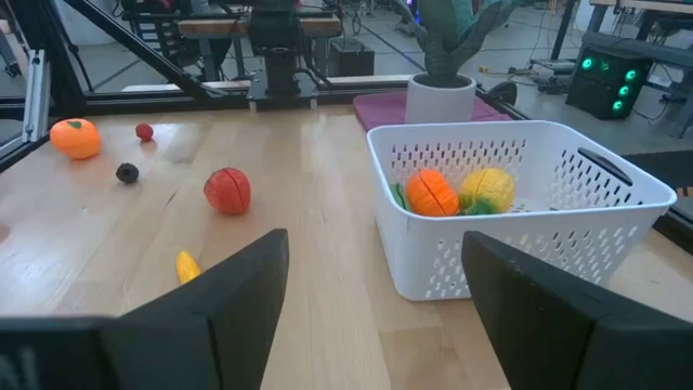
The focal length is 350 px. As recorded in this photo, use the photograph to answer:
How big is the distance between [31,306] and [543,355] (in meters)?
0.35

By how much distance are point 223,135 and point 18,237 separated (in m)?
0.28

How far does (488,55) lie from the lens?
4.00 m

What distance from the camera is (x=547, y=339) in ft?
0.23

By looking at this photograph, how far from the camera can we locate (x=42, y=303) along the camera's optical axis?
268 mm

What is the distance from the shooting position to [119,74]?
3272 millimetres

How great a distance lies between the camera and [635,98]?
2842 millimetres

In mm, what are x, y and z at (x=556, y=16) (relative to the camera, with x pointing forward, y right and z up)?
(3760, 2289, 1903)

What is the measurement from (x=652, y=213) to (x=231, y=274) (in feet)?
0.90

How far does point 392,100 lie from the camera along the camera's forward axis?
0.64m

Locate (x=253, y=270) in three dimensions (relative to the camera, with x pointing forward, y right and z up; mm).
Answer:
(75, -20, -17)

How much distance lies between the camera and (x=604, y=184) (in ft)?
0.95

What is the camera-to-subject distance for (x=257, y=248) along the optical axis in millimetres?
88

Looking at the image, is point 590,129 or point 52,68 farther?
point 590,129

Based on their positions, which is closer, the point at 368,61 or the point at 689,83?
the point at 368,61

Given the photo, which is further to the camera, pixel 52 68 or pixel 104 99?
pixel 104 99

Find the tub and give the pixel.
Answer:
[520,206]

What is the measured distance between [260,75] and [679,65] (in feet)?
10.80
